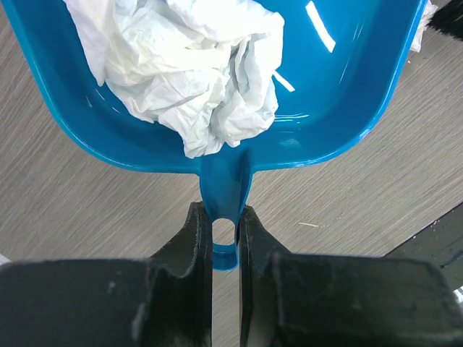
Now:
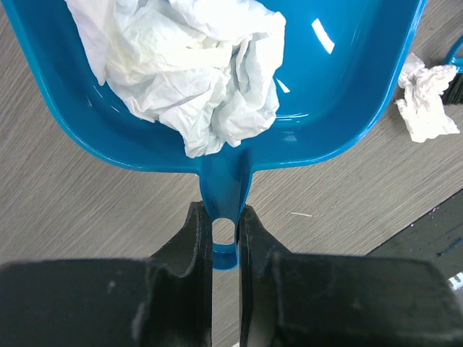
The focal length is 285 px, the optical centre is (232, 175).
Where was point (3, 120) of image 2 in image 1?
[44, 135]
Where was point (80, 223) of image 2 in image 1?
[105, 228]
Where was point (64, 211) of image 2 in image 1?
[91, 217]
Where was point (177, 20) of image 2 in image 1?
moved
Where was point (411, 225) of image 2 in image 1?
[414, 237]
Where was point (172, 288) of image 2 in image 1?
on the gripper
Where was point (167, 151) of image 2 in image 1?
moved
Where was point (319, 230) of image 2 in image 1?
[325, 240]
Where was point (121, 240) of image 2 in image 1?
[140, 245]
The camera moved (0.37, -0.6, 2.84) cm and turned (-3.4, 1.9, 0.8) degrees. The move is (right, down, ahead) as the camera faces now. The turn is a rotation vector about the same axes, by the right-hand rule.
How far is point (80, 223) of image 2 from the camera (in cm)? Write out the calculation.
Same point in image 1: (105, 228)
Lens distortion: small
With the camera's turn undone = (105, 228) rotated by (3.4, -1.9, -0.8) degrees = (95, 213)
Parallax in x = 95 - 80 = 15 px
Pixels from centre = 95 - 232 = -137 px
Depth = (focal length × move right - pixels from centre × move ahead) / parallax = (285 × 0.37 - (-137) × 2.84) / 15 = (105.45 - (-389.08)) / 15 = 494.53 / 15 = 33.0 cm
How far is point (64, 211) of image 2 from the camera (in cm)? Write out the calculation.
Same point in image 1: (91, 217)
Lens distortion: small
With the camera's turn undone = (91, 217) rotated by (3.4, -1.9, -0.8) degrees = (81, 202)
Parallax in x = 81 - 64 = 17 px
Pixels from centre = 81 - 232 = -151 px
Depth = (focal length × move right - pixels from centre × move ahead) / parallax = (285 × 0.37 - (-151) × 2.84) / 17 = (105.45 - (-428.84)) / 17 = 534.29 / 17 = 31.4 cm
